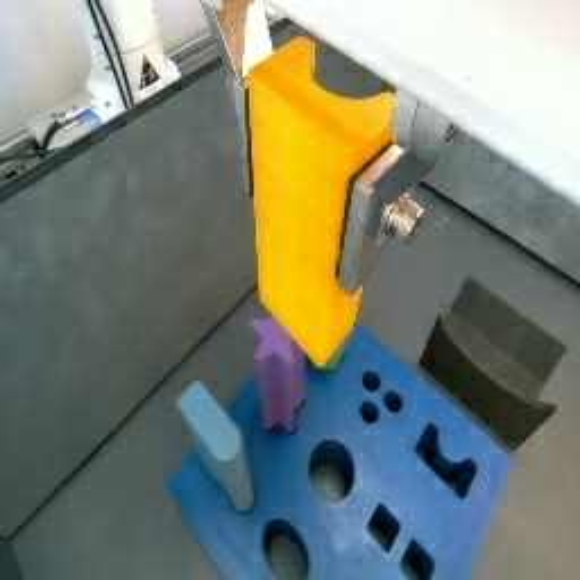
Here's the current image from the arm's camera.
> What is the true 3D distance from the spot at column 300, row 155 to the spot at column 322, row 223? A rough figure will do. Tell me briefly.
Somewhere around 2 cm.
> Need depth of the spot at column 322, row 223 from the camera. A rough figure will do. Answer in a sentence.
Its depth is about 13 cm.
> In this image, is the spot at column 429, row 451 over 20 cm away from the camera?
Yes
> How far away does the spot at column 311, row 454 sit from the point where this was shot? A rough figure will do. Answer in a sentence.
It's about 34 cm away.
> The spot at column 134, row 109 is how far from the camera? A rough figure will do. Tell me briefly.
Roughly 42 cm from the viewpoint.
